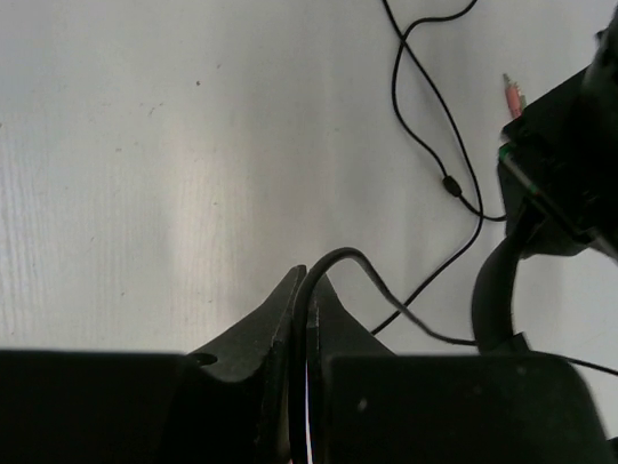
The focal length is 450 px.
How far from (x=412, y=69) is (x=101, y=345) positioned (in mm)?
320

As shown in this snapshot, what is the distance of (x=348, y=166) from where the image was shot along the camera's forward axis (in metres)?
0.360

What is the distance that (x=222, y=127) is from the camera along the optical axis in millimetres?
321

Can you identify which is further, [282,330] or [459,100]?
[459,100]

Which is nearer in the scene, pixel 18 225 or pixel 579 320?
pixel 18 225

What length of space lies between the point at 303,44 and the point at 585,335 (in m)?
0.432

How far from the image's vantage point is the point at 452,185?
1.282ft

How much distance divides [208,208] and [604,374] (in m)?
0.489

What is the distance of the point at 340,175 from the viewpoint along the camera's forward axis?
0.358 metres

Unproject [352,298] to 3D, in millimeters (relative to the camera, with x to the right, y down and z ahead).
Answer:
(36, 55, 372)

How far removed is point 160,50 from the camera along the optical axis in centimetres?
30.1

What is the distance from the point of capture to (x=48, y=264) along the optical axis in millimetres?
288

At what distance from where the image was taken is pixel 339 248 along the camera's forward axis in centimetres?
36.0

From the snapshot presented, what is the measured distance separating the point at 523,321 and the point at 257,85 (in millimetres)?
347

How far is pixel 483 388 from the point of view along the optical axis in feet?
0.110

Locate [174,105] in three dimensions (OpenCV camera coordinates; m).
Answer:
(-0.092, -0.086, 0.308)

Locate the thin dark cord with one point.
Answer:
(354, 258)
